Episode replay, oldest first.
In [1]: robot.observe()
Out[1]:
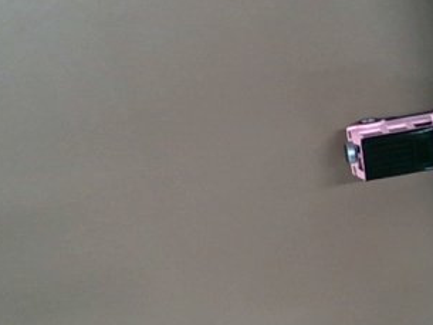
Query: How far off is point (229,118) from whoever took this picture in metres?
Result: approx. 0.549 m
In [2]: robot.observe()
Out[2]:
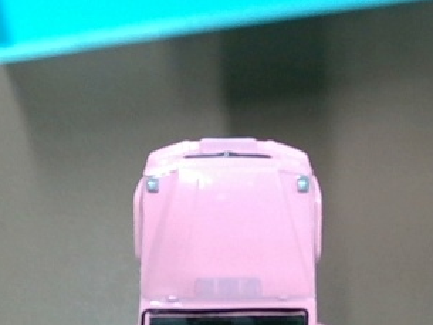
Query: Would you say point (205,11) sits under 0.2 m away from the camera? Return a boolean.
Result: false
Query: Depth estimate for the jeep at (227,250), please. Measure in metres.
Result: approx. 0.146 m
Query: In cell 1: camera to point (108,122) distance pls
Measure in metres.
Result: approx. 0.557 m
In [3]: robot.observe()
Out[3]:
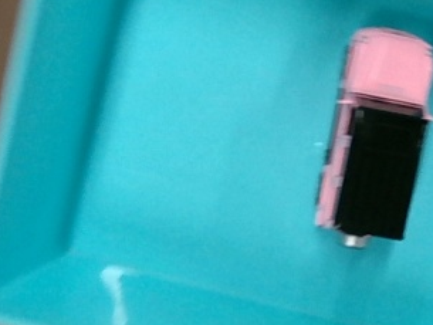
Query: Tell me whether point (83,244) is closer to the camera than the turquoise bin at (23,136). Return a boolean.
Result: false
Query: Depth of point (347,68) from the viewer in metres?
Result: approx. 0.326 m
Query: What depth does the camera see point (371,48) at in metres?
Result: approx. 0.311 m
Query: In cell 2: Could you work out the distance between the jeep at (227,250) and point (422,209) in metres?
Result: approx. 0.192 m
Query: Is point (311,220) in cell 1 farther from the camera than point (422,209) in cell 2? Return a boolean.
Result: true
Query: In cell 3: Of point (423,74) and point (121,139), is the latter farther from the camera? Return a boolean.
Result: true
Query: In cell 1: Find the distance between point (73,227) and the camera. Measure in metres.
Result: approx. 0.588 m
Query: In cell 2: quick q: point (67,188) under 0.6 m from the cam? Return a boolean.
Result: true
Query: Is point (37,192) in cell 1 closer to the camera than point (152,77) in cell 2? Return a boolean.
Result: false
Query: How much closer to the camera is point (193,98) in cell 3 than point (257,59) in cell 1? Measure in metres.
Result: 0.181 m
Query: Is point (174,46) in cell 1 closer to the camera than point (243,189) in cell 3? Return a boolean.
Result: false
